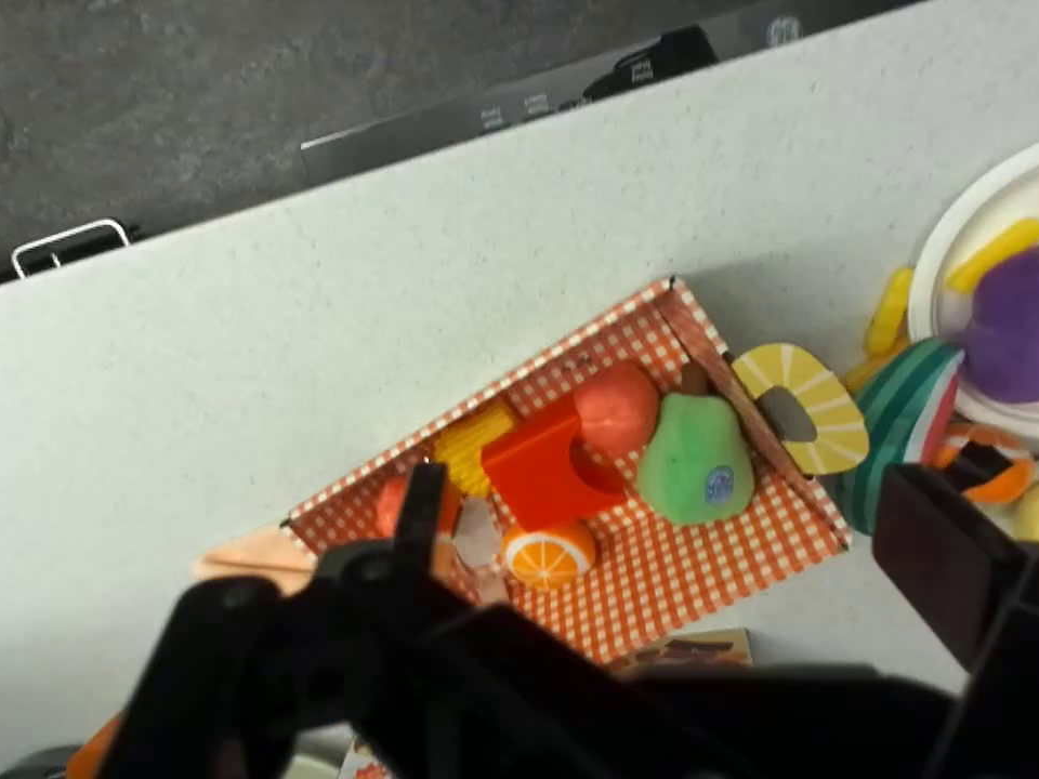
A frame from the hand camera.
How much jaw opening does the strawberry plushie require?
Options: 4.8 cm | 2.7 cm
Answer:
4.8 cm
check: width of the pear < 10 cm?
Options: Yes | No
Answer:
Yes
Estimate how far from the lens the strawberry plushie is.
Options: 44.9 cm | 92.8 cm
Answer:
44.9 cm
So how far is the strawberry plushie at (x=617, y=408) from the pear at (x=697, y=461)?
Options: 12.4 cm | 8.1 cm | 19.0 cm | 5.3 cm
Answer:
5.3 cm
